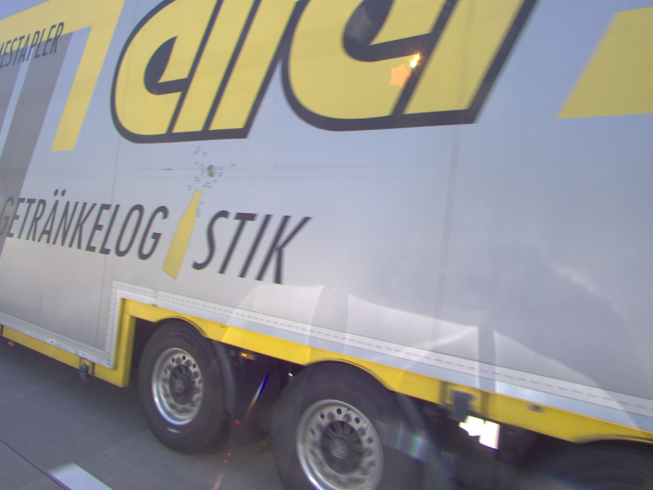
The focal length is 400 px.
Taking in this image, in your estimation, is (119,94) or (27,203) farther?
(27,203)

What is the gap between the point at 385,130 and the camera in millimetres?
2103

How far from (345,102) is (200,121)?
1077 mm

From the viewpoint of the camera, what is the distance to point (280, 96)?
8.14 ft

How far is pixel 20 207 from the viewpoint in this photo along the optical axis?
3.93 metres

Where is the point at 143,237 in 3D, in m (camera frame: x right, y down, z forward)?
(-1.36, -0.05, 2.94)

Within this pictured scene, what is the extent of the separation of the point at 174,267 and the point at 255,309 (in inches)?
30.3

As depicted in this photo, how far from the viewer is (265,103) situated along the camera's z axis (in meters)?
2.52

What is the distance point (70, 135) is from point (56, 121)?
301 mm

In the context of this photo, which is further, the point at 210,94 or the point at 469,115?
the point at 210,94

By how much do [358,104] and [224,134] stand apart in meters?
0.93

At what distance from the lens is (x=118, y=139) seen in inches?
126

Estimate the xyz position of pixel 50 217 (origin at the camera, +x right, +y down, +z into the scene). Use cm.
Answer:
(-254, -25, 363)

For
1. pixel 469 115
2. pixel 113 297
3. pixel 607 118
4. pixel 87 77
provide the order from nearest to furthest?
pixel 607 118, pixel 469 115, pixel 113 297, pixel 87 77

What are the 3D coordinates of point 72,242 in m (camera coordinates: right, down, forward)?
(-2.19, -0.02, 3.41)

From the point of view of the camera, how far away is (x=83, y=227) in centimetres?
336

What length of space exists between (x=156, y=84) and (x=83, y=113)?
3.12 ft

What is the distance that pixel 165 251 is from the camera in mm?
2872

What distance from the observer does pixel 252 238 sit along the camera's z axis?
247cm

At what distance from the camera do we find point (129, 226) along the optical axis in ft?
10.2

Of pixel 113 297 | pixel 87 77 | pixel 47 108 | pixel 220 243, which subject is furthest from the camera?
pixel 47 108

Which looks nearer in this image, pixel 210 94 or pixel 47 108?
pixel 210 94

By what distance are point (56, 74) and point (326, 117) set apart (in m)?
3.08
